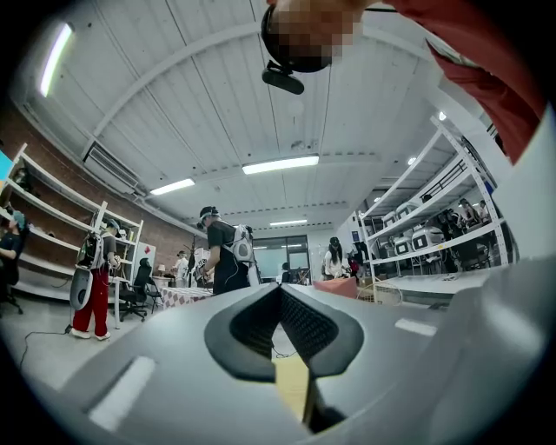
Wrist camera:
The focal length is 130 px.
Operator: i need the depth for the surface at (159, 189)
Robot: 6.8 feet
Operator: I wonder if the surface at (265, 271) is further away from the camera than the surface at (215, 255).
Robot: yes
Operator: which is nearer, the surface at (373, 220) or the surface at (356, 252)
Robot: the surface at (356, 252)
